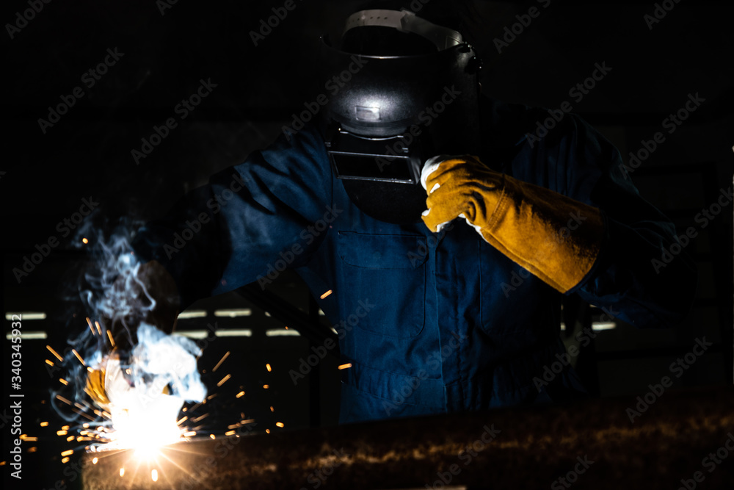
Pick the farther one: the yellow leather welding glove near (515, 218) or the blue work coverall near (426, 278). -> The blue work coverall
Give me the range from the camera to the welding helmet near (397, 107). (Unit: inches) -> 50.6 in
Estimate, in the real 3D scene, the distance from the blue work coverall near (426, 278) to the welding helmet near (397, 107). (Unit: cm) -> 29.8 cm
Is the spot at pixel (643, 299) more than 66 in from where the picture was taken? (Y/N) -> N
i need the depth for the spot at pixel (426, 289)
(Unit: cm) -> 141.5 cm
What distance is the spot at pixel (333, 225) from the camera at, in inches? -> 58.3 in
